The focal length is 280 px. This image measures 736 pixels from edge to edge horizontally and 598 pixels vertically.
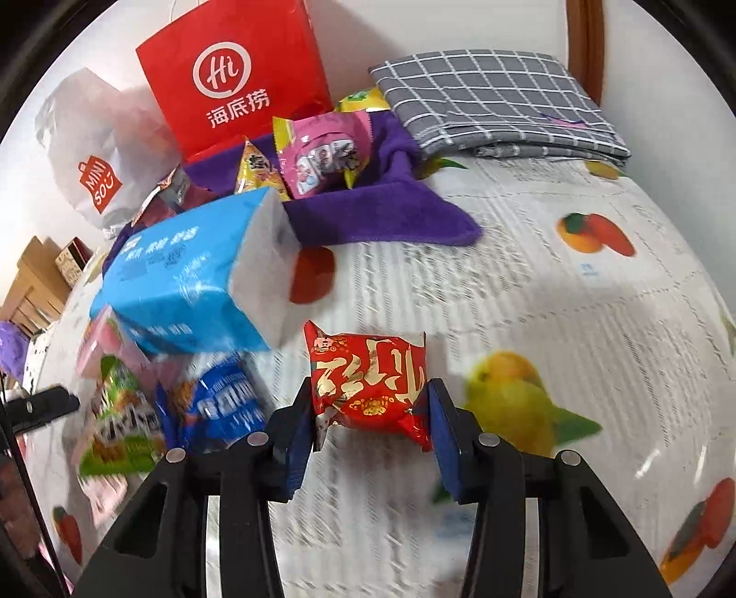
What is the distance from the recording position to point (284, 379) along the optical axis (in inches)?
5.61

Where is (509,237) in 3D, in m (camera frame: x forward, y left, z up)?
(0.177, -0.095, 0.053)

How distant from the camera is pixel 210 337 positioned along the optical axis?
5.57 inches

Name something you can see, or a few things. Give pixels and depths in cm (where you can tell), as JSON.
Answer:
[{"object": "blue packet", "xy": [221, 405], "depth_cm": 11.8}, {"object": "white shopping bag", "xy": [92, 152]}, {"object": "purple cloth", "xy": [381, 215], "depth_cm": 17.7}, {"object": "red snack packet", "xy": [368, 373], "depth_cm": 10.3}, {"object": "green packet", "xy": [123, 414]}, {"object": "blue tissue pack", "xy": [183, 275], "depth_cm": 11.7}]

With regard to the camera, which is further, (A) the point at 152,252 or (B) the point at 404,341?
(A) the point at 152,252

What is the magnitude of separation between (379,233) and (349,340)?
101 mm

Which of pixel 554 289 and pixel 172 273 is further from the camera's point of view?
pixel 554 289

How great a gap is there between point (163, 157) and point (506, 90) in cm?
51.9

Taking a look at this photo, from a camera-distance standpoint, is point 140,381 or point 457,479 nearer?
point 457,479

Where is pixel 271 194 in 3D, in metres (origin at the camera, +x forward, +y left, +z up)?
(0.155, 0.063, 0.073)

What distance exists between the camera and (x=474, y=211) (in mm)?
197

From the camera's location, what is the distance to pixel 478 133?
8.79 inches

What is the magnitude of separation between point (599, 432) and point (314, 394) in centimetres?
13.4

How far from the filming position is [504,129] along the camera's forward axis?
0.730ft

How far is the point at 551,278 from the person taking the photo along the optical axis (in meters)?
0.152

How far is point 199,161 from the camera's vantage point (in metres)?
0.314

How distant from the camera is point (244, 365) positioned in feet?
0.494

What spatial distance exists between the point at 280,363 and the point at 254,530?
110 mm
